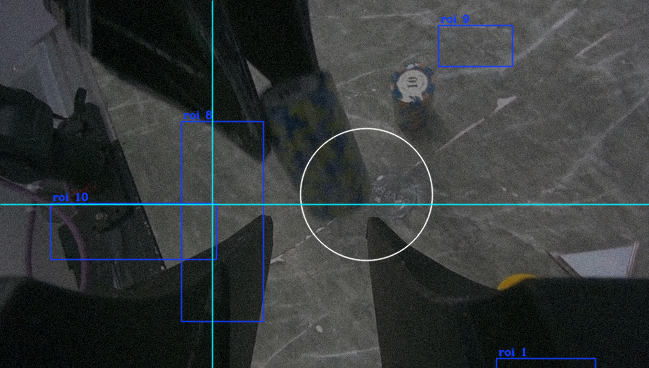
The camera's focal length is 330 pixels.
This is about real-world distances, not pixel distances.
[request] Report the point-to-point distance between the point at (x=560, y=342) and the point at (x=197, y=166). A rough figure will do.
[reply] 437 mm
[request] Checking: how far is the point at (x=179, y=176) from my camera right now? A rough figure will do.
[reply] 425 mm
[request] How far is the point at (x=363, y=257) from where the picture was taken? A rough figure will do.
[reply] 338 mm
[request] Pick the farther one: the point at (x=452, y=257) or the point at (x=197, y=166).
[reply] The point at (x=197, y=166)
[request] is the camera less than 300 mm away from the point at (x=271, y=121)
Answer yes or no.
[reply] Yes
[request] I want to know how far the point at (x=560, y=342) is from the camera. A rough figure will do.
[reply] 30 mm
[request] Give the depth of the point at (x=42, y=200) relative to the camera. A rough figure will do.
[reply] 406 mm
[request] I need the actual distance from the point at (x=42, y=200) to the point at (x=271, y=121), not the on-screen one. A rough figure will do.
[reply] 427 mm
